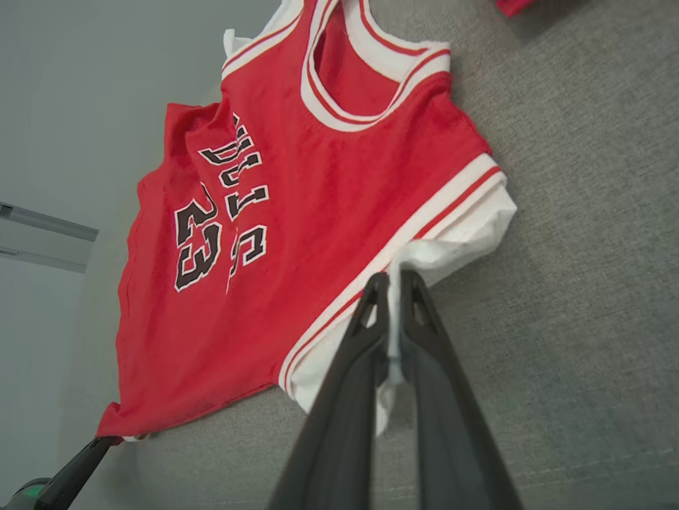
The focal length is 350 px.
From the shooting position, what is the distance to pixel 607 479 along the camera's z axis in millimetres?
113

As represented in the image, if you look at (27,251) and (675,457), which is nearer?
(675,457)

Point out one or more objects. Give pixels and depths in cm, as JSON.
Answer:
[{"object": "garment", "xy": [325, 213], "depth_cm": 21.2}]

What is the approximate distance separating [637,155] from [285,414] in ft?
0.757

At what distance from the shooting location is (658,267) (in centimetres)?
11.3

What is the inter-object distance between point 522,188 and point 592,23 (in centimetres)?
8.2

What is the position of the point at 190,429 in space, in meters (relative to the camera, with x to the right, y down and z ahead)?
(-0.121, 0.143, 0.300)

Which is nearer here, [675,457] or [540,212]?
[675,457]

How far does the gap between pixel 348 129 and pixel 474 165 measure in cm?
9.2

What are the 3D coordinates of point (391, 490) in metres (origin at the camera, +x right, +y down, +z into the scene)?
(0.026, 0.119, 0.174)

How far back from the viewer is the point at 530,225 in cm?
14.5

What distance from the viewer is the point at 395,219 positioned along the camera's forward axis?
7.02 inches

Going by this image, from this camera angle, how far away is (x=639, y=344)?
11.3cm

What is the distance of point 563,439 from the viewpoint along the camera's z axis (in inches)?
4.90

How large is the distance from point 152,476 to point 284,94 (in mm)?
356

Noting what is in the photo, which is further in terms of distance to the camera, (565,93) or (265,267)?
(265,267)

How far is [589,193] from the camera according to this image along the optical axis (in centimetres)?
13.2

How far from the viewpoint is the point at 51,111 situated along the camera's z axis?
737mm
